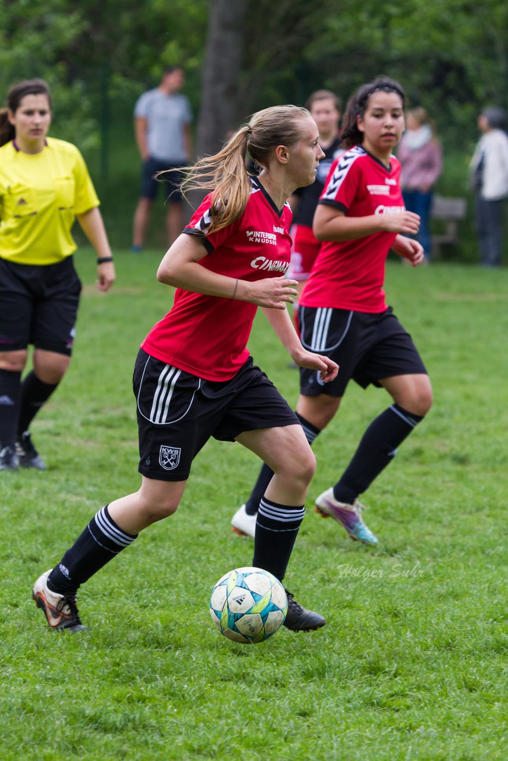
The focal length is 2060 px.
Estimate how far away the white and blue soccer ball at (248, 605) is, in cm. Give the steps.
Opposite edges: (209, 605), (287, 605)
True size ~ 28.2 cm
Size in pixels = 287 - 209 = 78 px
Depth = focal length * true size / size in pixels = 2060 * 28.2 / 78 = 744.8 cm
